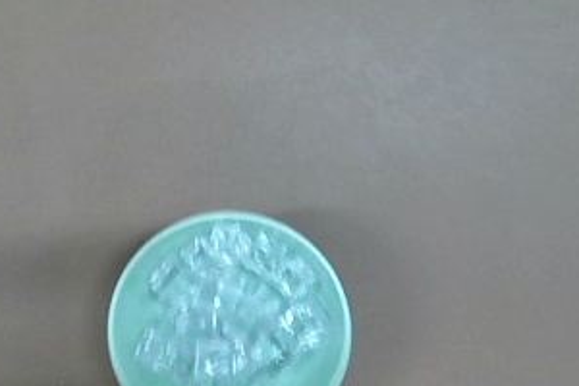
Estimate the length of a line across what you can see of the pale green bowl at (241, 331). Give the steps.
Actual size ≈ 13.5 cm
Endpoints: (109, 331), (350, 331)
Apparent size = 350 - 109 = 241 px
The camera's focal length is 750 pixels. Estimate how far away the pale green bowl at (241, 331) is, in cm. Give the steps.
Distance from the camera = focal length * actual size / apparent size = 750 * 13.5 / 241 = 42.0 cm
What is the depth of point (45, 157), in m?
0.449
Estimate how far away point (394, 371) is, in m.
0.469
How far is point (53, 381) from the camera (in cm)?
47.4
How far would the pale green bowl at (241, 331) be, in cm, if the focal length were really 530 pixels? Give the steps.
Distance from the camera = focal length * actual size / apparent size = 530 * 13.5 / 241 = 29.7 cm
